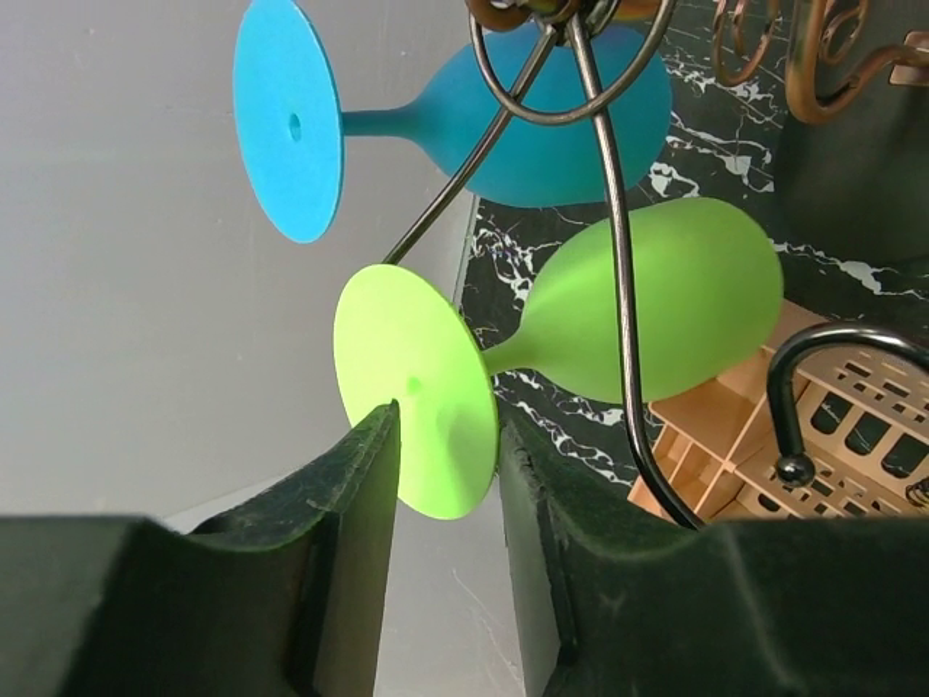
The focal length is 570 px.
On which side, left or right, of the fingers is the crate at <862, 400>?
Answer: right
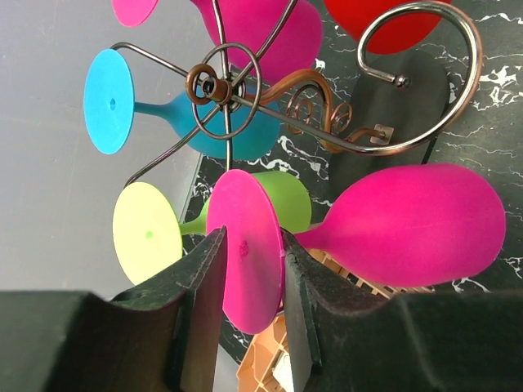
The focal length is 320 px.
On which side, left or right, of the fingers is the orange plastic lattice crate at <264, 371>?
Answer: right
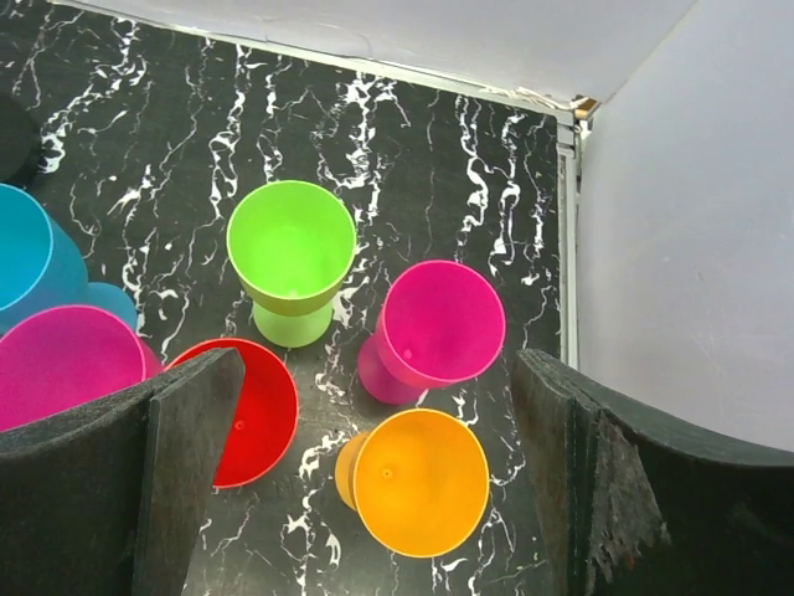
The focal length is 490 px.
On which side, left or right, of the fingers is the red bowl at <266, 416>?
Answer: left
